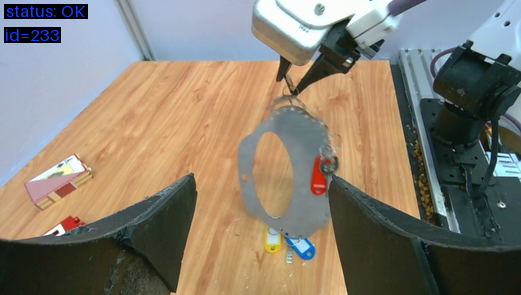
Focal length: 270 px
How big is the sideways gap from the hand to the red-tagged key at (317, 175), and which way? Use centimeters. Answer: 6.2 centimeters to the right
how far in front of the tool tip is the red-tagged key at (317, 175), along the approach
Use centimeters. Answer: 9.3 centimeters
